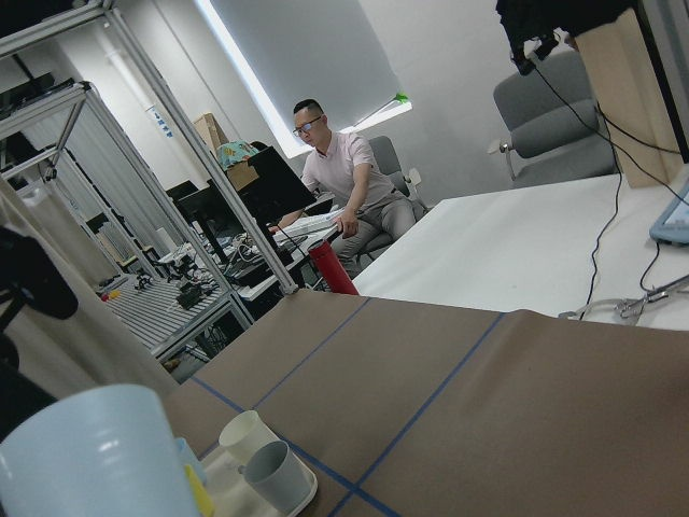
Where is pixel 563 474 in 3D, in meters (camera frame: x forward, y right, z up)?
(0.564, 0.247, -0.247)

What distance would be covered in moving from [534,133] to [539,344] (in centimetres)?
200.7

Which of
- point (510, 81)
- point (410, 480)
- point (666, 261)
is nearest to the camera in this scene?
point (410, 480)

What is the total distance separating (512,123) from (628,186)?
56.64 inches

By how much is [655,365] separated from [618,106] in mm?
752

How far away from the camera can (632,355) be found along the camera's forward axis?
25.86 inches

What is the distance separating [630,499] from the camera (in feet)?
1.65

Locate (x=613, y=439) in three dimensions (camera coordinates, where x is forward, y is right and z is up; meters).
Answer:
(0.570, 0.307, -0.210)

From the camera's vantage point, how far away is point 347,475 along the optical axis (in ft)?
2.43

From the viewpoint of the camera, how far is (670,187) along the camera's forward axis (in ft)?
3.77

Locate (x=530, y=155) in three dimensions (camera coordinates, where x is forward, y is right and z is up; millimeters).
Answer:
(2593, 960, 527)

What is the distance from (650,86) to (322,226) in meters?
1.52

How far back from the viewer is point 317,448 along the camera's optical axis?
83.1cm

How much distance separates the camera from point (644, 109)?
3.664 ft

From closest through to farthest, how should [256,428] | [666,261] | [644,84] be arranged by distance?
[256,428] < [666,261] < [644,84]

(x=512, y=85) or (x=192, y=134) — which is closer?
(x=192, y=134)

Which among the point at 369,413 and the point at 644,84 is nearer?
the point at 369,413

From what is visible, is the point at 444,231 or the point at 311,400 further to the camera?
the point at 444,231

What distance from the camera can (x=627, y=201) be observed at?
1.20 metres

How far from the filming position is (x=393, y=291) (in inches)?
56.25

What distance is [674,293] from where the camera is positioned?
33.28 inches

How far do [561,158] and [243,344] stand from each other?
1861mm

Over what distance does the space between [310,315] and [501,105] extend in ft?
5.91
